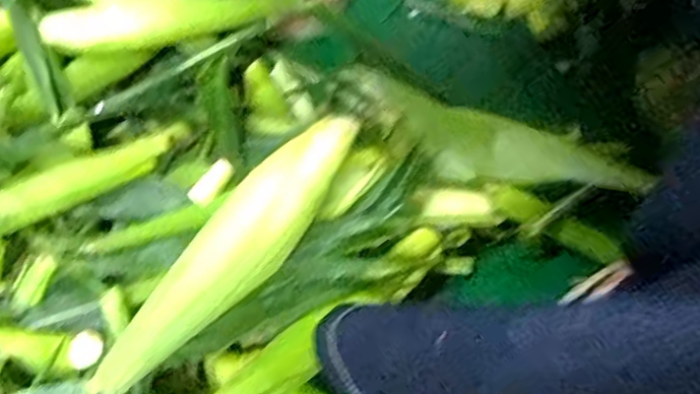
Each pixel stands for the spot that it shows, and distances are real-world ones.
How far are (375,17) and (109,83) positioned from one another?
0.780ft

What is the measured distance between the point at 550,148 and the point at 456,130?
63mm

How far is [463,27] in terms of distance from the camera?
610 millimetres

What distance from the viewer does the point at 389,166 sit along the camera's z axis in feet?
1.514

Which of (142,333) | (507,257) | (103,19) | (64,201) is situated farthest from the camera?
(507,257)

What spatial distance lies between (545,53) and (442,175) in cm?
17.6

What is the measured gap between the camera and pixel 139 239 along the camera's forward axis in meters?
0.402

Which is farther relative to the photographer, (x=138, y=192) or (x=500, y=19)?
(x=500, y=19)

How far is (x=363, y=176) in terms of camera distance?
452 millimetres

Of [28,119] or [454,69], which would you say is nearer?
[28,119]

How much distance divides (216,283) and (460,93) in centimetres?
30.3

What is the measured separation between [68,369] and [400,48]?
37.8cm

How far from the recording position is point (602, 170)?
0.483 m

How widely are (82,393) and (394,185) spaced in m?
0.237

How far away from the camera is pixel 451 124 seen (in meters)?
0.503

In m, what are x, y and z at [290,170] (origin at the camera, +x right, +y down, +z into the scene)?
(-0.037, -0.016, 0.408)

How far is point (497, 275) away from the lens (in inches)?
21.03

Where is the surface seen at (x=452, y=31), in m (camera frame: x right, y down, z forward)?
(0.084, -0.140, 0.609)

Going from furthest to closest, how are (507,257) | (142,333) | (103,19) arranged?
(507,257), (103,19), (142,333)

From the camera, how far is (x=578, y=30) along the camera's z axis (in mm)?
612

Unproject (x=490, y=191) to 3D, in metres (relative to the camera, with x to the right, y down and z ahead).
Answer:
(0.102, -0.003, 0.530)

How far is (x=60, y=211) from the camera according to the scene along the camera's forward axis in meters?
0.416

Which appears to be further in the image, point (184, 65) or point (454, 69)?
point (454, 69)
